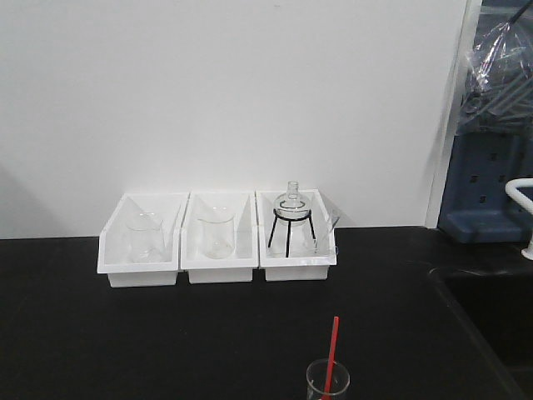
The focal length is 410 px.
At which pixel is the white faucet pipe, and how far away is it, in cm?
(511, 187), 83.9 cm
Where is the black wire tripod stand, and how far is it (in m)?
(290, 219), 0.865 m
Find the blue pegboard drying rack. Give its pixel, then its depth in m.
(493, 150), 0.967 m
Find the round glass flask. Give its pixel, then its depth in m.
(292, 209), 0.893 m
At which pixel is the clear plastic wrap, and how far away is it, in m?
(499, 87), 0.860 m
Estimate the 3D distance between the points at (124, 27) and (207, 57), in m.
0.18
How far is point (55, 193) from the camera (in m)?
0.98
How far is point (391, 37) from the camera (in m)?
0.88
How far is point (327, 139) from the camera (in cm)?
95.7
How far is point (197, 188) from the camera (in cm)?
98.8
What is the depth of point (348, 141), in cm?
96.0
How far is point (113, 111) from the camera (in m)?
0.91
